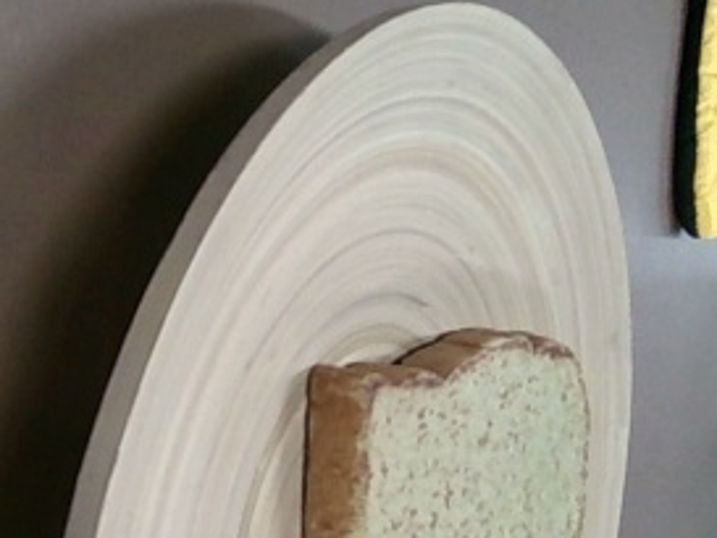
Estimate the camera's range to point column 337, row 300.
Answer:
In camera coordinates, point column 337, row 300 has a depth of 10.8 in.
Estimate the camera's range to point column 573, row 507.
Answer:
In camera coordinates, point column 573, row 507 has a depth of 14.7 in.
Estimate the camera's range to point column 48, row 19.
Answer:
In camera coordinates, point column 48, row 19 has a depth of 8.1 in.
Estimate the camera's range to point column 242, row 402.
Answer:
In camera coordinates, point column 242, row 402 has a depth of 9.2 in.
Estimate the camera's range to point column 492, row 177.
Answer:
In camera coordinates, point column 492, row 177 has a depth of 12.7 in.
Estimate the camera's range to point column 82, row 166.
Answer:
In camera coordinates, point column 82, row 166 has a depth of 8.5 in.
